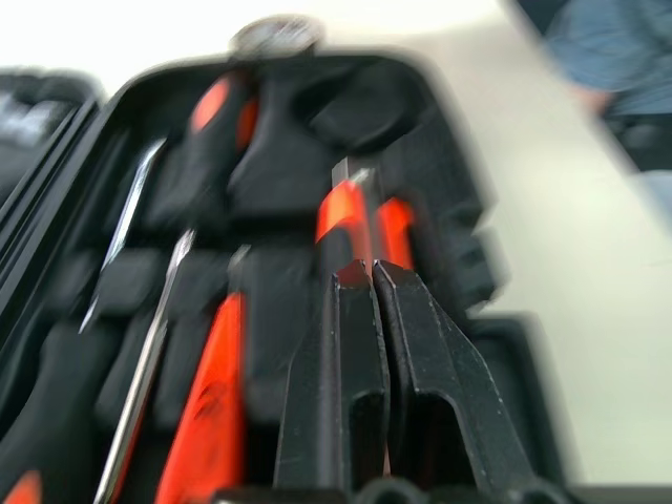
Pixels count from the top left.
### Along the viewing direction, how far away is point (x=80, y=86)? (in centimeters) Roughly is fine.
About 19 cm

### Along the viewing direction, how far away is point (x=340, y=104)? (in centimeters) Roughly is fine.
About 19 cm

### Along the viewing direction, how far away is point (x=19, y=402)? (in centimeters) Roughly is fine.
About 11 cm

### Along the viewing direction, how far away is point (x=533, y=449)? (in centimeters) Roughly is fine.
About 8 cm

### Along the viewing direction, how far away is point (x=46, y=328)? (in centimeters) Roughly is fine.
About 12 cm

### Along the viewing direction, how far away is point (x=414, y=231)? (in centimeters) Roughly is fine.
About 13 cm

